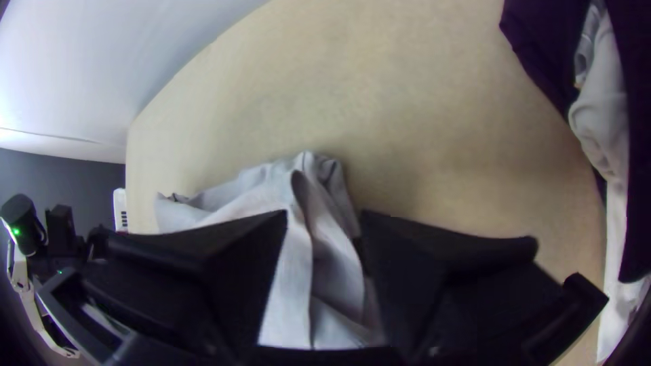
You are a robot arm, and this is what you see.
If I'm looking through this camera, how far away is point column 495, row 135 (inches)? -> Close to 4.7 inches.
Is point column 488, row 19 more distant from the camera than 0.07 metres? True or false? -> True.
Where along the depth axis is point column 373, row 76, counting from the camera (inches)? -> Approximately 6.5 inches.
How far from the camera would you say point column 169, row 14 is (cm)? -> I'd estimate 25.5 centimetres.
